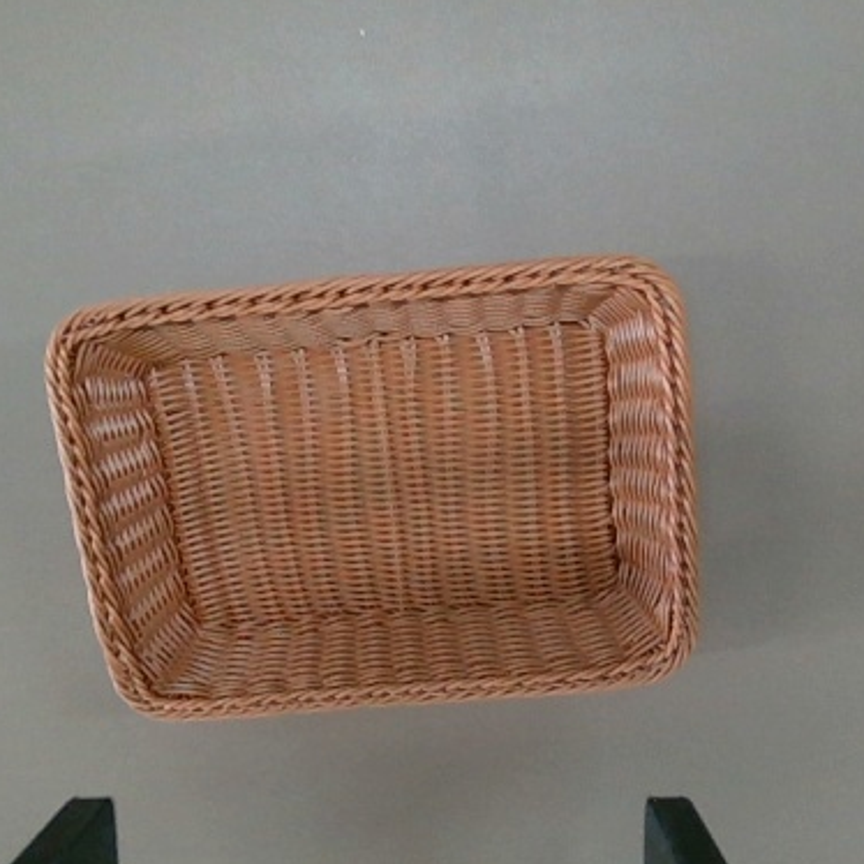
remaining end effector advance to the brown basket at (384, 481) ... 0.385 meters
